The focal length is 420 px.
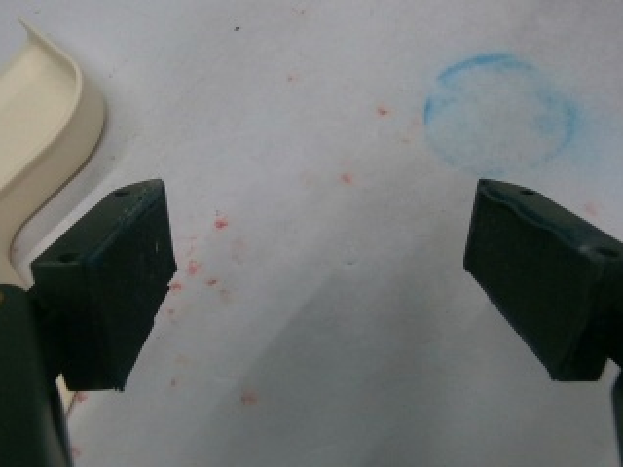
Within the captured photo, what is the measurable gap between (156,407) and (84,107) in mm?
119

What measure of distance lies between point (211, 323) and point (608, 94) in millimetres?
143

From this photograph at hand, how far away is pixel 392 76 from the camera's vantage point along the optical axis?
155mm

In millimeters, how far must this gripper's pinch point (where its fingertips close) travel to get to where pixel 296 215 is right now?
34

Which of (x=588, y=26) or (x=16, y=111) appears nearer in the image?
(x=588, y=26)

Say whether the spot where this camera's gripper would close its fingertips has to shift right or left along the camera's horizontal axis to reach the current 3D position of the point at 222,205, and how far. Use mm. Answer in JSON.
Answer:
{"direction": "left", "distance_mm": 33}

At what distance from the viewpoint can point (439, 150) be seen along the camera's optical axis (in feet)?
0.46

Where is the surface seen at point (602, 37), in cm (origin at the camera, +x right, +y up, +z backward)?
(9.6, 6.5, -14.1)

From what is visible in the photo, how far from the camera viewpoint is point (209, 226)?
14.7 centimetres

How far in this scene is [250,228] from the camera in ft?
0.47

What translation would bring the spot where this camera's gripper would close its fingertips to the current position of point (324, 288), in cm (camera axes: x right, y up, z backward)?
(0.2, -2.1, -2.0)

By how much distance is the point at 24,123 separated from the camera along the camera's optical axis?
0.19 m

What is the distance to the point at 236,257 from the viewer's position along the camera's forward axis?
13.9 centimetres

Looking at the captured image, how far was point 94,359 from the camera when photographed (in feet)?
0.25

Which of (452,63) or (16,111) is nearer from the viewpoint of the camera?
(452,63)

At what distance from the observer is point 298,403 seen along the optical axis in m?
0.12

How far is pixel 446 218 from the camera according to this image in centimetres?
12.9

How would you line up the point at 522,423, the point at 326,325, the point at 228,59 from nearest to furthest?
the point at 522,423
the point at 326,325
the point at 228,59

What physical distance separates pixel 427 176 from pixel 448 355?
56mm

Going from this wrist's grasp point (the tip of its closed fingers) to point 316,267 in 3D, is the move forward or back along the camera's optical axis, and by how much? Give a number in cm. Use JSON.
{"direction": "forward", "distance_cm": 2.4}

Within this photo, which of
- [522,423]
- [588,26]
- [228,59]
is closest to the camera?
[522,423]

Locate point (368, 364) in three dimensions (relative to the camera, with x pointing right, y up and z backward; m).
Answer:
(0.016, -0.036, -0.117)

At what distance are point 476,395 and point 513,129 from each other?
82mm

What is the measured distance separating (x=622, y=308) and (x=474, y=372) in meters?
0.05

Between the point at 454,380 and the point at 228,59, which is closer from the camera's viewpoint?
the point at 454,380

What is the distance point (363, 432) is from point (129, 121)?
15.2 cm

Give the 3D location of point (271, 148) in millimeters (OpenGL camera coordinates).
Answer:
(-15, 31, -155)
